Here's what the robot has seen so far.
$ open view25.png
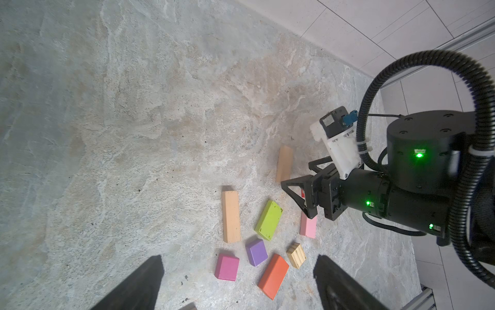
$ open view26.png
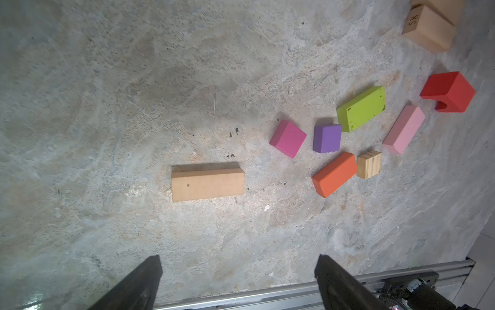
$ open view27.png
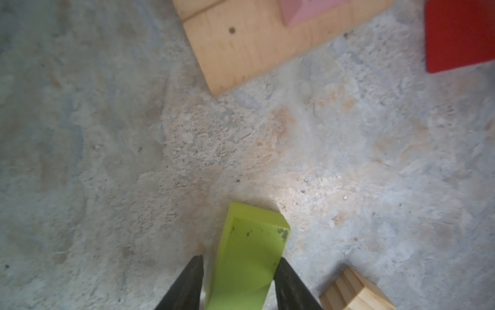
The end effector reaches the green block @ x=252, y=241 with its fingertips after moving 0.7 centimeters right, 2.1 centimeters up and 0.4 centimeters back.
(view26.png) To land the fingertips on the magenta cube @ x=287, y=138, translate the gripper 5.6 centimeters right, 2.6 centimeters up and 12.0 centimeters forward.
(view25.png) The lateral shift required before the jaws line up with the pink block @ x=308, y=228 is 14.6 centimeters right.
